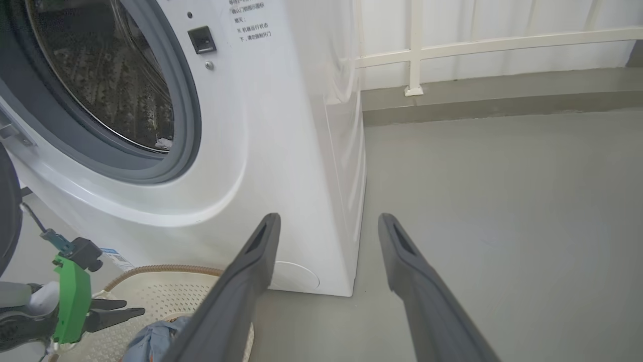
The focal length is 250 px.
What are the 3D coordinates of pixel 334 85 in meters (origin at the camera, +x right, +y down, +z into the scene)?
(0.017, -0.122, 0.313)

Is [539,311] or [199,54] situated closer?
[199,54]

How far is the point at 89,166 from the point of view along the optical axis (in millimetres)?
371

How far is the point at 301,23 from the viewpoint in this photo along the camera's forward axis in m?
0.203

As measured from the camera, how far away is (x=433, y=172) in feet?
2.185

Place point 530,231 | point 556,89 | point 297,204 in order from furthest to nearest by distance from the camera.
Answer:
point 556,89 > point 530,231 > point 297,204

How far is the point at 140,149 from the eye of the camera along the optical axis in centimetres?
42.7

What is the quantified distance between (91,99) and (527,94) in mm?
1145

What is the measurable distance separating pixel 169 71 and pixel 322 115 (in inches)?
6.32

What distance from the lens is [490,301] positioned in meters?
0.396

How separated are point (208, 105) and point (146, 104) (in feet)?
1.451

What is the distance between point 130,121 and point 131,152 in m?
0.179

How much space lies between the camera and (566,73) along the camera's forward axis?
83.6cm

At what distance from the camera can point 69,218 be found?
1.484ft

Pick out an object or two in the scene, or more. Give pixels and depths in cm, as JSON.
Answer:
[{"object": "grey gasket", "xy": [186, 100], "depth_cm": 26.1}, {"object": "steel drum", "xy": [110, 75], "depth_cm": 51.8}, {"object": "washing machine", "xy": [281, 151], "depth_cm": 25.8}]

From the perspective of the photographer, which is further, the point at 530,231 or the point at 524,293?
the point at 530,231

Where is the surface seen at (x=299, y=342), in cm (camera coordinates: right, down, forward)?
(-3.7, 27.1, 41.1)

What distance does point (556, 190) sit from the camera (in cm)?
53.5
